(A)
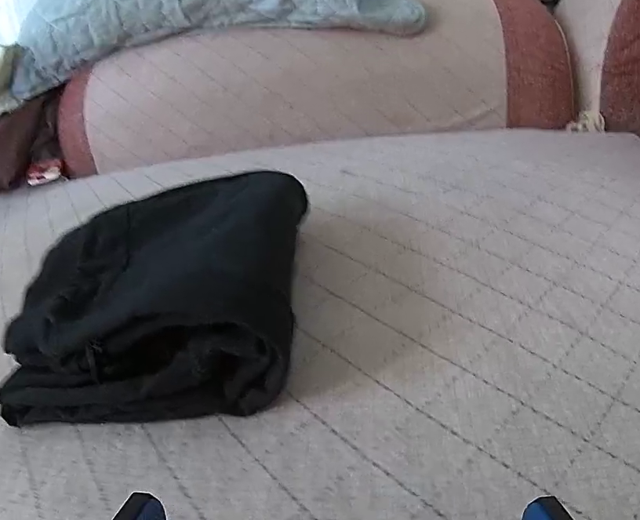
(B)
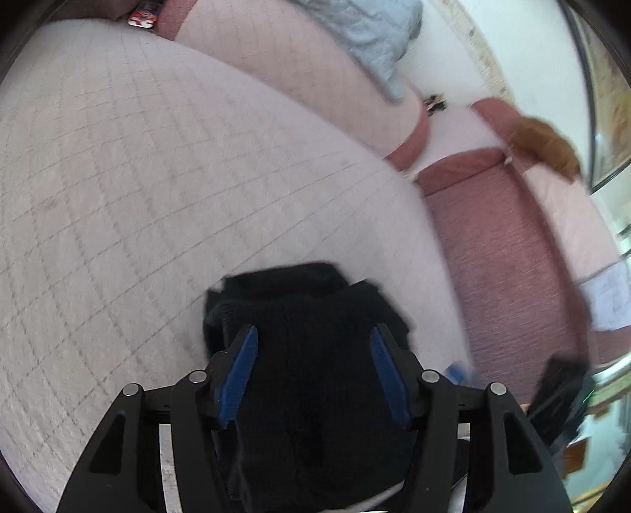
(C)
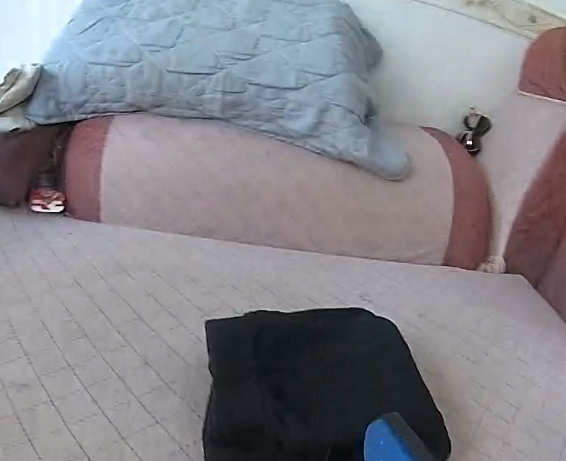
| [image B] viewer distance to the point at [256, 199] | 25 cm. |
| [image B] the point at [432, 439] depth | 4 cm. |
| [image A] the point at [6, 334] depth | 25 cm. |
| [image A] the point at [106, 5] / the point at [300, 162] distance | 45 cm. |
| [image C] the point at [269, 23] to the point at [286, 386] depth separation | 44 cm. |
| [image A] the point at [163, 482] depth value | 19 cm. |
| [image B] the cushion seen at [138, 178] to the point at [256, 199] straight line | 13 cm. |
